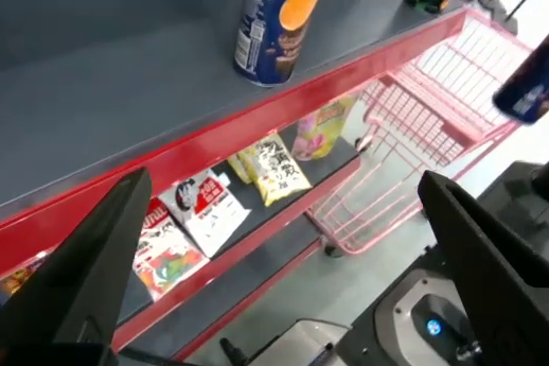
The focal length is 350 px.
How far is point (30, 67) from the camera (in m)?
0.312
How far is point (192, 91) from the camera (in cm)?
33.2
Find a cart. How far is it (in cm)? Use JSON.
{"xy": [437, 125], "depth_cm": 79.7}
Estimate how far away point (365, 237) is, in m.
1.419
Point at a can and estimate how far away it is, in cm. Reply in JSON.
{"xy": [275, 20], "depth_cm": 31.6}
